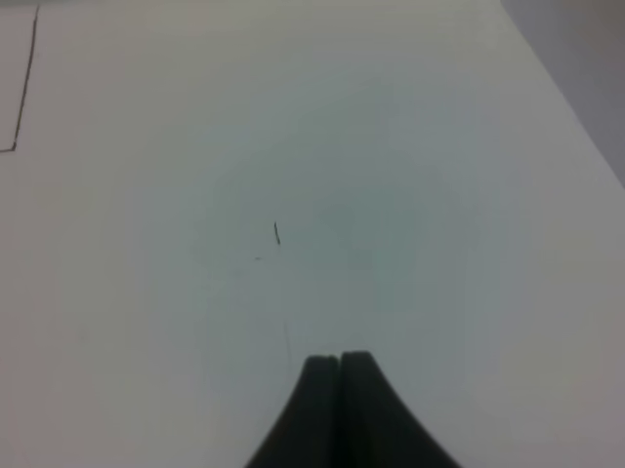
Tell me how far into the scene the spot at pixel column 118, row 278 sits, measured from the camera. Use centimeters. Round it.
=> 42
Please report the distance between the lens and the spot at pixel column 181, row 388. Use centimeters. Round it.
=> 37
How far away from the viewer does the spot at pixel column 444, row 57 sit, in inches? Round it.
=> 23
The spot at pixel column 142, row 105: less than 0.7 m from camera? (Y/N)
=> Y
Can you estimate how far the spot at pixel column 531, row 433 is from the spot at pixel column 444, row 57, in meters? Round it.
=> 0.36
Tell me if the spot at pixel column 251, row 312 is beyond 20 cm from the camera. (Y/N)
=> Y
